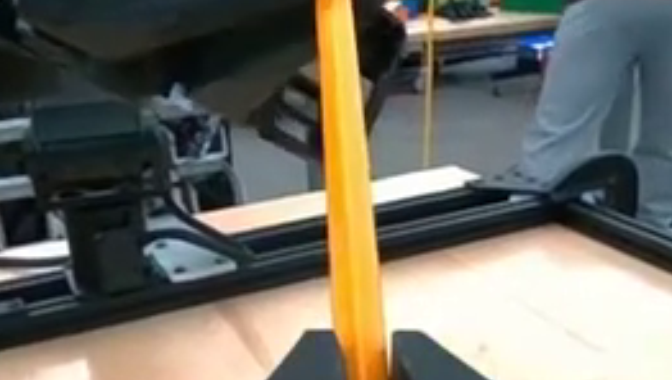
Prompt: I need to know: is the point at (357, 204) over 24 centimetres from the camera?
Response: No

Prompt: I need to know: is the point at (627, 311) over 30 centimetres from the camera?
Response: Yes

Prompt: I need to know: is the point at (183, 216) over 28 centimetres from the camera?
Response: Yes

Prompt: I need to know: is the point at (29, 240) over 120 centimetres from the camera?
Response: Yes

Prompt: I need to know: is the point at (6, 301) over 80 centimetres from the camera?
Response: No

